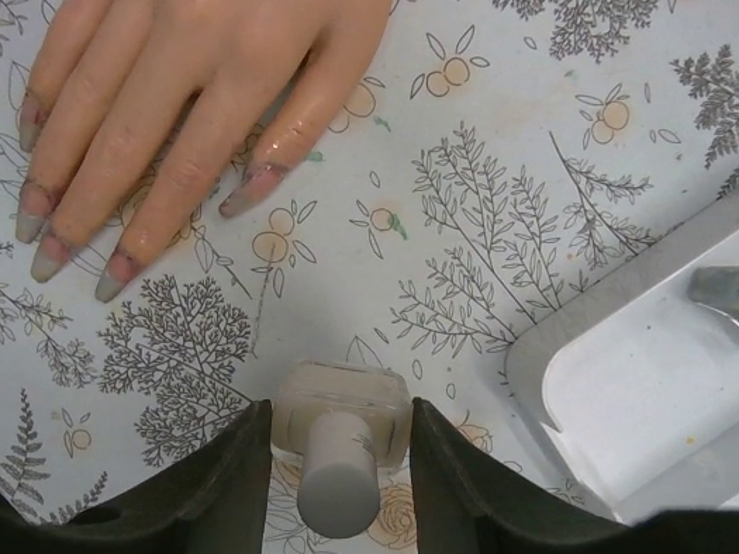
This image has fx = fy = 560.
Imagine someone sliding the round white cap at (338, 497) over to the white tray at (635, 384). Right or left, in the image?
right
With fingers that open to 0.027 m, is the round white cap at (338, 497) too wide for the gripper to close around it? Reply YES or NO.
NO
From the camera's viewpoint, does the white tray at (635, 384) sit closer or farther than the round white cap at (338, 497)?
farther
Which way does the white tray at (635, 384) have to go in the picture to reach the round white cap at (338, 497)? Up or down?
down
